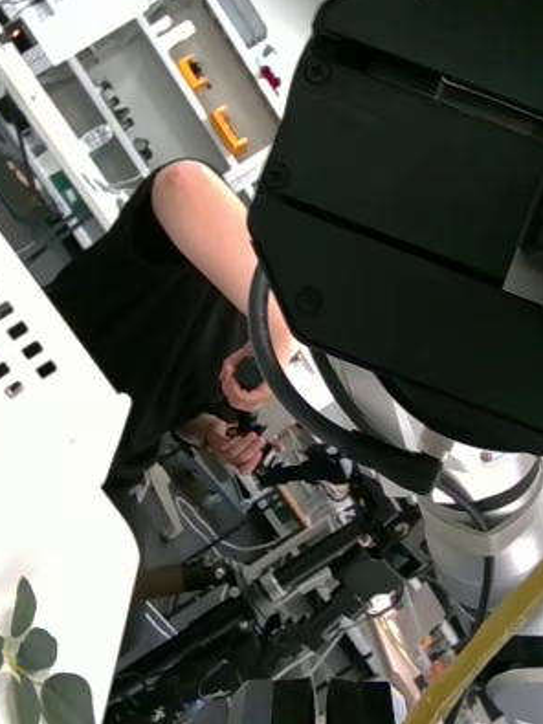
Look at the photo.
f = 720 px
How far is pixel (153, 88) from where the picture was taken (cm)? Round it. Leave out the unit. 559
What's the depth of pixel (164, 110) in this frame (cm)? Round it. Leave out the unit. 562
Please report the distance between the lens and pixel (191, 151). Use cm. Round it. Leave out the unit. 567
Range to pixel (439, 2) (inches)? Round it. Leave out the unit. 4
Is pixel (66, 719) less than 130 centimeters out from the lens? yes
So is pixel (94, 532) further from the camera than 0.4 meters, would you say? yes
